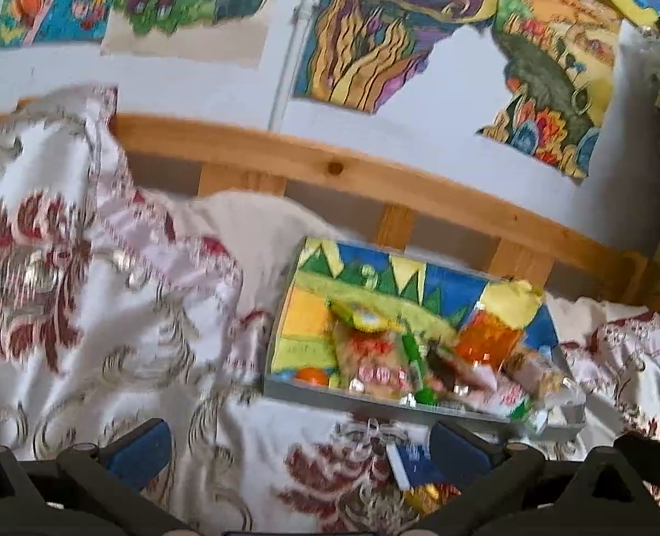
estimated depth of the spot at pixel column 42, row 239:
10.9 inches
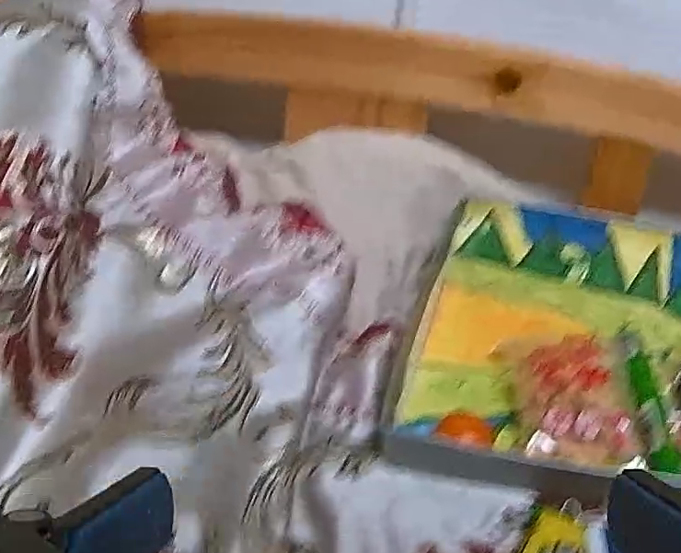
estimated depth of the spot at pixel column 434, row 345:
17.4 inches
